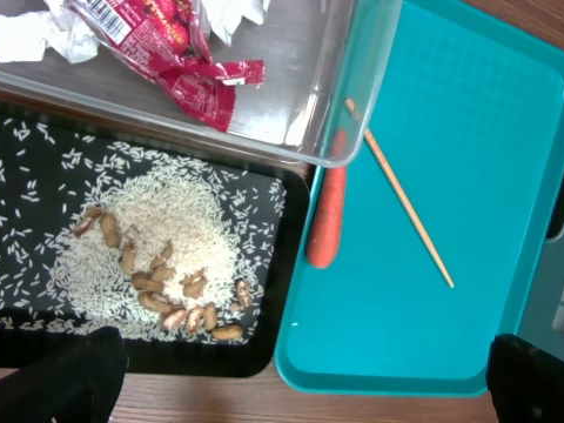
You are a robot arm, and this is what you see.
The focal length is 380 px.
(1) Leave the leftmost of the two items and take the other. Which one gets taken, the red wrapper located at (x=150, y=29) or the carrot located at (x=323, y=244)?
Solution: the carrot
(2) Sweeping your eyes across the image from right to left, which do you reach first, the red wrapper located at (x=150, y=29) or the chopstick located at (x=349, y=101)?
Solution: the chopstick
(3) Taking image rows numbered from the bottom, is the row of the red wrapper located at (x=150, y=29) minus the row of the chopstick located at (x=349, y=101) negative or positive?
Solution: positive
